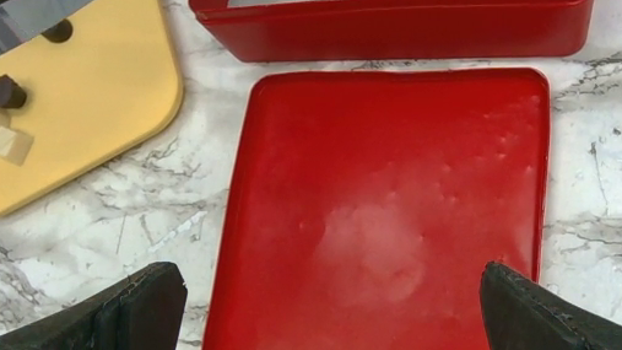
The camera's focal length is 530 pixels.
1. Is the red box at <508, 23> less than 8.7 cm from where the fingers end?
no
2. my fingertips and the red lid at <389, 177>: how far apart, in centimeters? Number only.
19.8
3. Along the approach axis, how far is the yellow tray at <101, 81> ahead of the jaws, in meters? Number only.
0.283
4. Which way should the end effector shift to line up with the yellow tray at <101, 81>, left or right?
left
